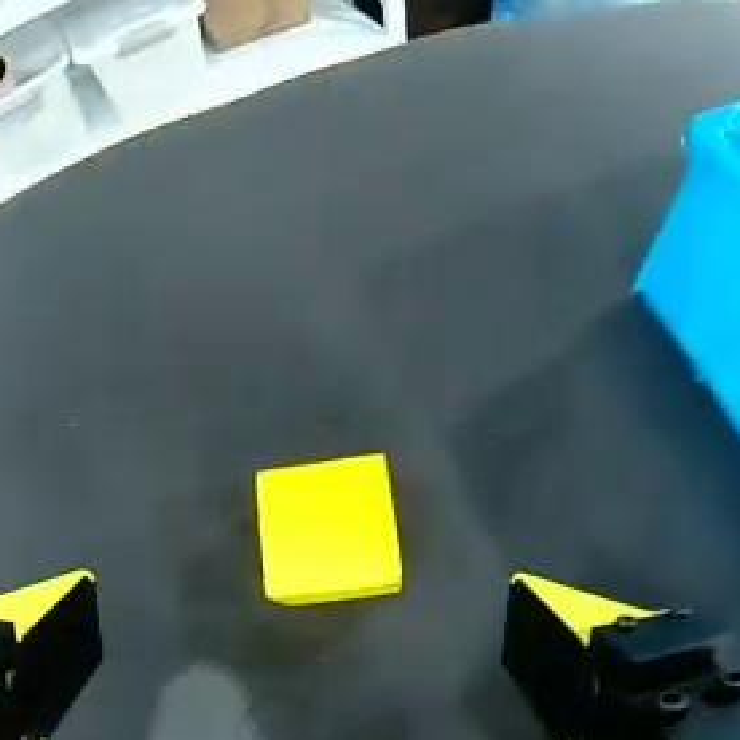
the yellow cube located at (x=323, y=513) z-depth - 13 centimetres
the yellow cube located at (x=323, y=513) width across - 3 centimetres
